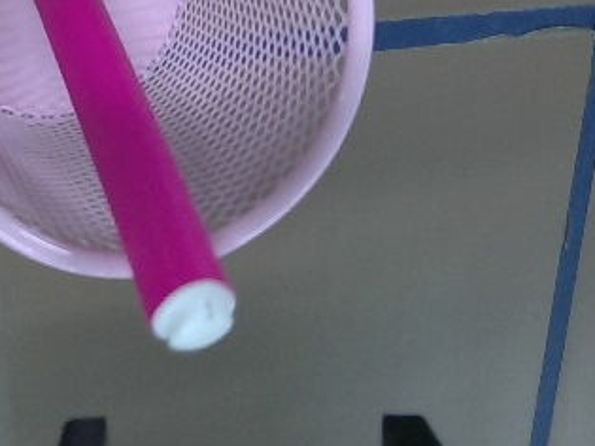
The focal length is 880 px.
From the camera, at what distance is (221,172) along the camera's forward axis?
0.644ft

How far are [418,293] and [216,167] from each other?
0.547 ft

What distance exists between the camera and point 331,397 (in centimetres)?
34.9

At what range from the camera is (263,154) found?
0.625 ft

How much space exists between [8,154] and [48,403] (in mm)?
114

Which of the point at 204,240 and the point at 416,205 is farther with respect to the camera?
the point at 416,205

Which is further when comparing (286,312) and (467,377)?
(467,377)

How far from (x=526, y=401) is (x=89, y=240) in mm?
275

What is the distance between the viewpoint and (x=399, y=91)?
1.001 feet

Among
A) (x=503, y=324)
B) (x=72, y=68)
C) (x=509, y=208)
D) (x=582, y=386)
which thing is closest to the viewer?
(x=72, y=68)

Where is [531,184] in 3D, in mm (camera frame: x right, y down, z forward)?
(88, -15, 350)

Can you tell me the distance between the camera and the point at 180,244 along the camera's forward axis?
6.22 inches

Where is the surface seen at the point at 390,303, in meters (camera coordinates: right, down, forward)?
(0.034, 0.030, 0.343)

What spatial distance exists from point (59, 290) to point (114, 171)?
0.12 m

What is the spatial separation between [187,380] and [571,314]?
0.17 meters

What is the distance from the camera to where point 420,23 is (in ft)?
0.98

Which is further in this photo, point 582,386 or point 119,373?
point 582,386

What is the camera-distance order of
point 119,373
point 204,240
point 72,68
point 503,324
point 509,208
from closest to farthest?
point 204,240, point 72,68, point 119,373, point 509,208, point 503,324

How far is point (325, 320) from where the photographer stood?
332 millimetres

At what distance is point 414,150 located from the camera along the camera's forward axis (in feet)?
1.04

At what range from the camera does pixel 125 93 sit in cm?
17.9

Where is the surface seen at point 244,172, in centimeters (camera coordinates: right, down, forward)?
(-1.1, -1.1, 19.2)

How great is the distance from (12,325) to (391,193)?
0.14 m
